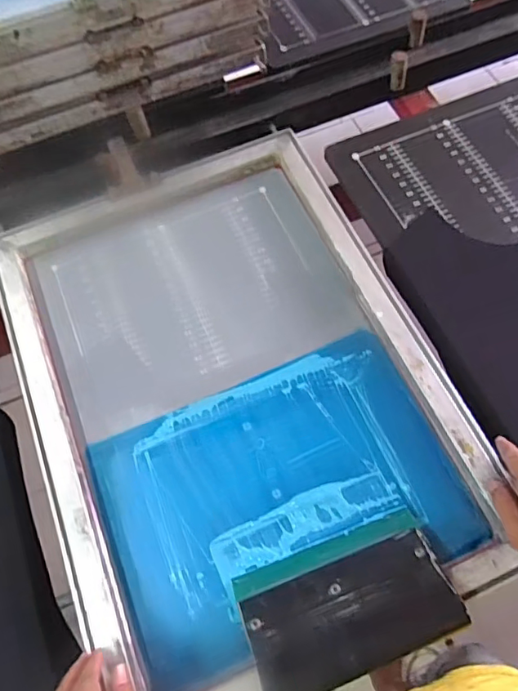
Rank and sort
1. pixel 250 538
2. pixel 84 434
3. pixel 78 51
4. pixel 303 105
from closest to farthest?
pixel 250 538
pixel 84 434
pixel 78 51
pixel 303 105

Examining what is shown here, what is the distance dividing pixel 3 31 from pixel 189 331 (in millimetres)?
417

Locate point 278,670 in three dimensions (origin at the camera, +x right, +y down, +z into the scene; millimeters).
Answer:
(18, 300, 460)

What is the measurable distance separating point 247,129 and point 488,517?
0.633 m

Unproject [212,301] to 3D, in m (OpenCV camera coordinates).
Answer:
(-0.060, -0.057, 0.693)

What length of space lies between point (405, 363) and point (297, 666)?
13.46 inches

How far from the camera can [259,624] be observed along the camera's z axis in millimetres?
490

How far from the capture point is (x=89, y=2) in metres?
0.665

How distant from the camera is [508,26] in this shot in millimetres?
875

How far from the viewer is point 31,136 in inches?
29.90

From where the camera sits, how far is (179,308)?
69.2 cm

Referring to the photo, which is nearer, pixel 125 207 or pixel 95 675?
pixel 95 675

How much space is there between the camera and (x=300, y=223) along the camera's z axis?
0.739 metres

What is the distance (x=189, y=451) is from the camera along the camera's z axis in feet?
1.993

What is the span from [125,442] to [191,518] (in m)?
0.125

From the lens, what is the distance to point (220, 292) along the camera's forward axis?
0.698 meters

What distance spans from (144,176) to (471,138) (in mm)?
492

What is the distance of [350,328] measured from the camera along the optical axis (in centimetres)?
65.6

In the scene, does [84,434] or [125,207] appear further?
[125,207]

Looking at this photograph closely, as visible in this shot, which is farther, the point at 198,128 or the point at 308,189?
the point at 198,128

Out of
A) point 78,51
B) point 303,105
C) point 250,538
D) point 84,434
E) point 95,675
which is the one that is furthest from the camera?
point 303,105

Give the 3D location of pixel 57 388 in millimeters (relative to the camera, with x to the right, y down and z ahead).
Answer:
(-247, 54, 645)

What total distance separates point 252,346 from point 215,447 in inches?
5.45
